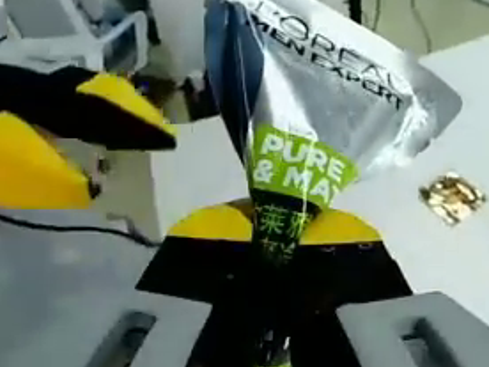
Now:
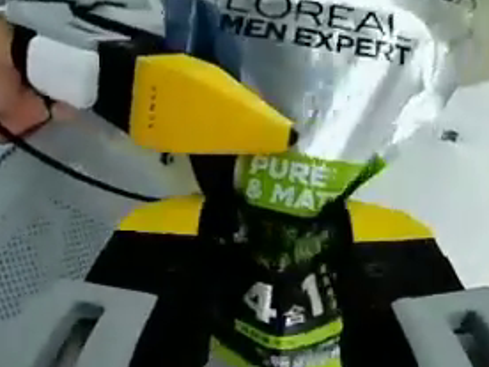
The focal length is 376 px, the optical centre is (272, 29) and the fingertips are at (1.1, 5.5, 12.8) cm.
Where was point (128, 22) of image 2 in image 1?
[3, 56]
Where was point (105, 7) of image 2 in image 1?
out of view
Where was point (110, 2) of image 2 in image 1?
out of view
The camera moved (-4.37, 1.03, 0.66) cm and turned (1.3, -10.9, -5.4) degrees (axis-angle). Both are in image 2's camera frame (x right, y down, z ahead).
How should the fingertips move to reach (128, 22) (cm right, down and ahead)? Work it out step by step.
Match in image 1: (3, 56)
Lens distortion: too large to triangulate
Depth by eye ≈ 17.1 cm
Right of the camera ≈ -6.9 cm
Down from the camera ≈ -0.4 cm
From the fingertips = (right, down, depth) - fingertips = (-6.9, -0.4, 17.1) - (1.1, 5.5, 12.8) = (-8.0, -5.9, 4.3) cm
Between the fingers? no
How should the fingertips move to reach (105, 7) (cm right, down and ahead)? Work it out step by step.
Match in image 1: out of view, so can't triangulate
Depth by eye ≈ 17.3 cm
Right of the camera ≈ -8.3 cm
Down from the camera ≈ -1.1 cm
From the fingertips = (right, down, depth) - fingertips = (-8.3, -1.1, 17.3) - (1.1, 5.5, 12.8) = (-9.4, -6.6, 4.5) cm
Between the fingers? no
